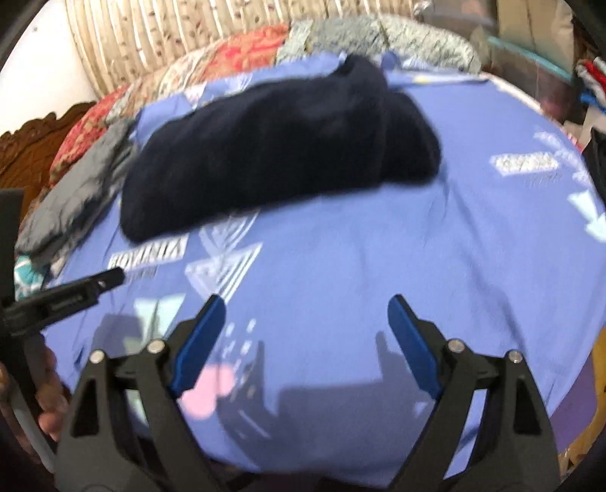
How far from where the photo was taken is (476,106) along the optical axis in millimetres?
334

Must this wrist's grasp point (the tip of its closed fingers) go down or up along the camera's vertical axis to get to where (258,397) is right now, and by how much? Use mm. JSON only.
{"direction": "down", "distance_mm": 81}

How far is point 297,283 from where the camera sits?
0.20 meters

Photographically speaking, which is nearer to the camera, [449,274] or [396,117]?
[449,274]

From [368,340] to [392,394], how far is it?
0.04m

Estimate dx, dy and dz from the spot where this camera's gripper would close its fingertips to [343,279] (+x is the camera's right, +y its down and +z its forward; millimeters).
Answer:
(30, -4, 58)

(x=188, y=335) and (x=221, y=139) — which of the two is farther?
(x=221, y=139)

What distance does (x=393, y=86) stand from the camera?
1.422 ft

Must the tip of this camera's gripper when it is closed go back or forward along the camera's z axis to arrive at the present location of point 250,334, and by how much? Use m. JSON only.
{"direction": "forward", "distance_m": 0.047}

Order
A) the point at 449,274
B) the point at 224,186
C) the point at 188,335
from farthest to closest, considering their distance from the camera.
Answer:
the point at 224,186
the point at 449,274
the point at 188,335

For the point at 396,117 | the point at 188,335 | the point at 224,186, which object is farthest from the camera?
the point at 224,186

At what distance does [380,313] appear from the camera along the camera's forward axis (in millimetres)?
161

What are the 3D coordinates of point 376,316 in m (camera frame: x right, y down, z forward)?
(0.052, 0.057, 0.161)

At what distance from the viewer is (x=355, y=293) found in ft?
0.58

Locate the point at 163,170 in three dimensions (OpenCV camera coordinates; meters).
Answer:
(-0.194, -0.094, 0.263)

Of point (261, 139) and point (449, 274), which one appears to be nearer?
point (449, 274)

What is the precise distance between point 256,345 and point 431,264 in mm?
157

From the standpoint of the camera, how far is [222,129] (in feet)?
0.79

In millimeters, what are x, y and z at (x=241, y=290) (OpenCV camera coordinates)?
(-59, 47, 205)

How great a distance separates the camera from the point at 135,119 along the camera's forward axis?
467mm

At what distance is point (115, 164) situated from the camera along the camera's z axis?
0.43 meters

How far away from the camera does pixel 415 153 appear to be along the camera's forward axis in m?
0.22

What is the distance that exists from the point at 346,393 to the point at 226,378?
0.10m

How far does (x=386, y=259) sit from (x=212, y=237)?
19.6 centimetres

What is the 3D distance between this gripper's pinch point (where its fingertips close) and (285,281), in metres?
0.07

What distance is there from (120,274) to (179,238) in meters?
0.13

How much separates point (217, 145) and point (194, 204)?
0.08m
